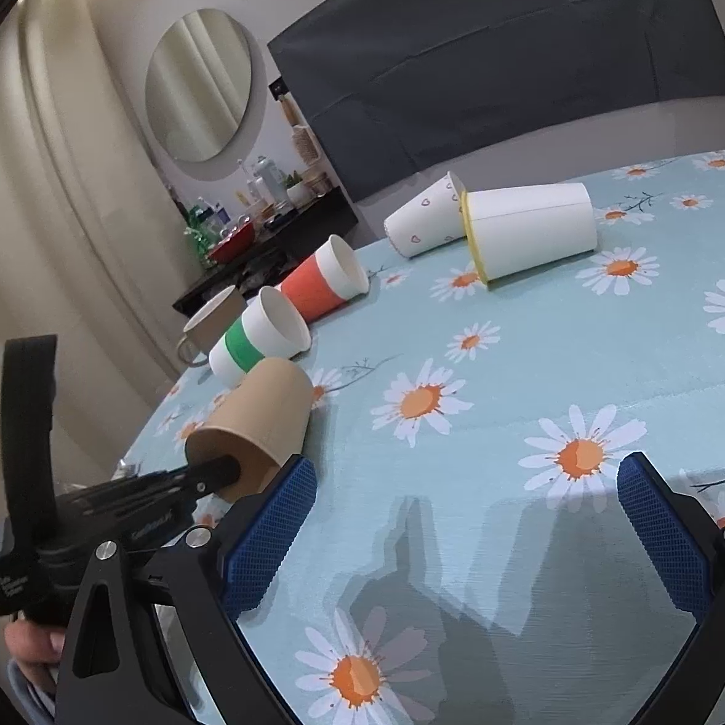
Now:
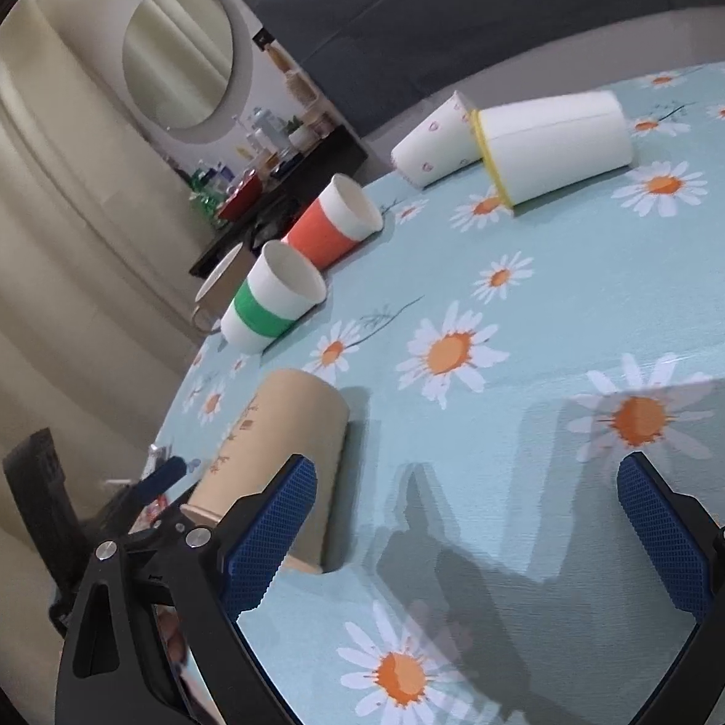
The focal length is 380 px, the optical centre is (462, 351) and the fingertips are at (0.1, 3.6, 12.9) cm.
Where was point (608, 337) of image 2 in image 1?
[560, 392]
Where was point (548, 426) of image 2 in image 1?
[502, 462]
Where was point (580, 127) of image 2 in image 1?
[554, 214]
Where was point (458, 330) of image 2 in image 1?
[430, 383]
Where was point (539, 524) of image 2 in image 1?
[492, 542]
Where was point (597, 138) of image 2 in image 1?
[567, 225]
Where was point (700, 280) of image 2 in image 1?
[643, 346]
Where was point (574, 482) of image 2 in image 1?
[522, 507]
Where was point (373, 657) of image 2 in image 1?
[330, 660]
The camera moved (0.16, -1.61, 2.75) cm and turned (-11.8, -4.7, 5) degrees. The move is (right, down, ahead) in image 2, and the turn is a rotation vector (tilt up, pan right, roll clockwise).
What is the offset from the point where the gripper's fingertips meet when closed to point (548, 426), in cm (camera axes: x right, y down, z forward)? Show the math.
In image 1: (502, 462)
Lens distortion: small
With the camera's turn undone = (502, 462) rotated by (11.8, 4.7, -5) degrees = (538, 377)
Shift in y = 377 - 426 = -49 px
Pixels from centre = 377 - 351 = 26 px
Depth = (focal length * move down - pixels from centre * move ahead) / shift = (380 * (-1.61) - 26 * 2.75) / (-49) = (-611.8 - 71.5) / (-49) = -683.3 / (-49) = 13.9 cm
Right of the camera = (x - centre x) * depth / focal length = (548 - 462) * 13.9 / 380 = 3.1 cm
Down from the camera = (y - centre y) * depth / focal length = (426 - 351) * 13.9 / 380 = 2.7 cm
From the fingertips = (right, down, depth) - fingertips = (3.1, 2.7, 13.9) - (0.1, 3.6, 12.9) = (3.0, -0.9, 1.0) cm
If I closed now, would that point be between the fingertips? maybe
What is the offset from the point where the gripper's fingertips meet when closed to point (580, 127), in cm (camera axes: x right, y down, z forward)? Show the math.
In image 1: (554, 214)
Lens distortion: too large to triangulate
Estimated depth ~ 19.1 cm
Right of the camera ~ 7.1 cm
Down from the camera ~ -13.5 cm
From the fingertips = (right, down, depth) - fingertips = (7.1, -13.5, 19.1) - (0.1, 3.6, 12.9) = (7.0, -17.1, 6.2) cm
If I closed now, would that point be between the fingertips? no
